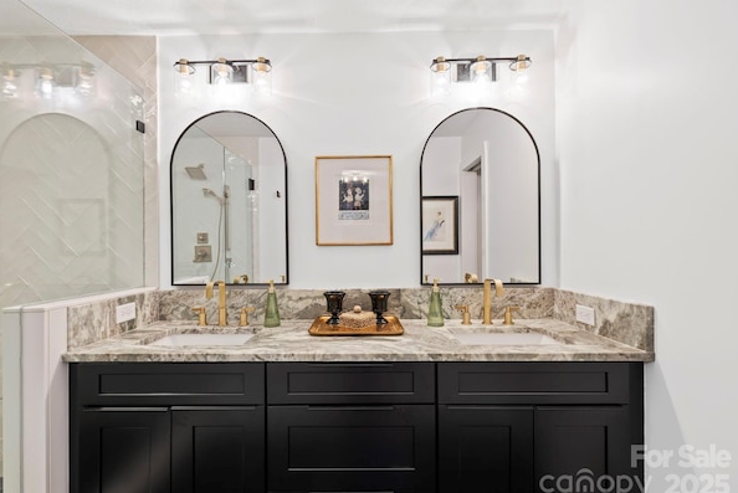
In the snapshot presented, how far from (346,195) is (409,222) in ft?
1.25

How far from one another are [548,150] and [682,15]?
0.92 meters

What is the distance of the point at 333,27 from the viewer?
2.13m

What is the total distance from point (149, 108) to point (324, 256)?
1277mm

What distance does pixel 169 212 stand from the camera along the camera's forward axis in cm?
218

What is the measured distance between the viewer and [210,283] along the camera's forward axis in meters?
1.99

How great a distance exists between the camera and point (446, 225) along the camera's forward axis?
2.14m

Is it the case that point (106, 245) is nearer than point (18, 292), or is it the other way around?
point (18, 292)

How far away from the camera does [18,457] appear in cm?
145

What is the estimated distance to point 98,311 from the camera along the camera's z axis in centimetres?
171

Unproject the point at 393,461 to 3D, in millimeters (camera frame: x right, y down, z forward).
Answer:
(91, 823, 1491)

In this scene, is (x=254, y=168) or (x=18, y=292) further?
(x=254, y=168)

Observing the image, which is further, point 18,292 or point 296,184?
point 296,184

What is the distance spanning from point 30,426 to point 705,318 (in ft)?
7.79

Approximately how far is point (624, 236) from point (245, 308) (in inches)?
70.6

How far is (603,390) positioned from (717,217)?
72cm

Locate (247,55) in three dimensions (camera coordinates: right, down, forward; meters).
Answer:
(-0.67, -1.06, 2.18)

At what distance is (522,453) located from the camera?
4.87 feet

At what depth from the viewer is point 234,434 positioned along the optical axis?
4.90ft

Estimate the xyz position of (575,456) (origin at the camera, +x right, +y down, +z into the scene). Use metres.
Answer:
(0.78, 0.79, 1.49)

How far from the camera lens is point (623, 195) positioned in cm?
161
